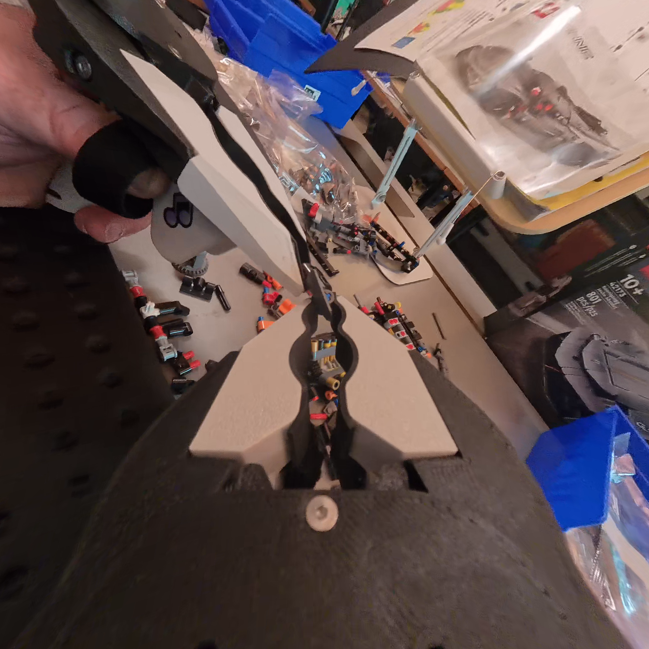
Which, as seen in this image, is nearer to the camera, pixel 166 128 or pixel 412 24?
pixel 166 128

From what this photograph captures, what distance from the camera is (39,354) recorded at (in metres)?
0.135

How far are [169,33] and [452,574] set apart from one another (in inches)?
8.25

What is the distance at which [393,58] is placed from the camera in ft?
1.320

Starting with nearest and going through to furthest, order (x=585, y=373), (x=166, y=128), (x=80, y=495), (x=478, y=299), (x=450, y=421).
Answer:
(x=450, y=421), (x=166, y=128), (x=80, y=495), (x=585, y=373), (x=478, y=299)

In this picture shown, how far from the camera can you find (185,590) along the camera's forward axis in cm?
4.1

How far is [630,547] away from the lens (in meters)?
0.272

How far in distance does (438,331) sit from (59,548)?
16.79 inches

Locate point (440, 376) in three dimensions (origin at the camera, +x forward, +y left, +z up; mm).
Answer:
(85, -36, -16)

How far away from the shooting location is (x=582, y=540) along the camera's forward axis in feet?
0.823

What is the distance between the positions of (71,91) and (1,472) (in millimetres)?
153

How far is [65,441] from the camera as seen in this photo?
125 mm

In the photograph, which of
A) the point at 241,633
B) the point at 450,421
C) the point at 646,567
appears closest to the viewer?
the point at 241,633

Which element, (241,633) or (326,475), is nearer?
(241,633)

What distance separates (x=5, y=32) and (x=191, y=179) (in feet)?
0.268

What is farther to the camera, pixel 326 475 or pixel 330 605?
pixel 326 475

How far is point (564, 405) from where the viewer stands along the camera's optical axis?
44.1 centimetres

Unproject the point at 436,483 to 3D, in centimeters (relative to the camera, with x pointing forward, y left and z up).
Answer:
(5.8, -2.4, -3.4)

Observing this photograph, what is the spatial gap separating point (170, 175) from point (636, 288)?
541 mm

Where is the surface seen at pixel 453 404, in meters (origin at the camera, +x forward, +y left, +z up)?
(0.075, -0.036, -0.022)

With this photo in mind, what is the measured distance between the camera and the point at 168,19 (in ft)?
0.433

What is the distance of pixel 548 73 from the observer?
0.330 m

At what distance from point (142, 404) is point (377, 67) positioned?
523mm
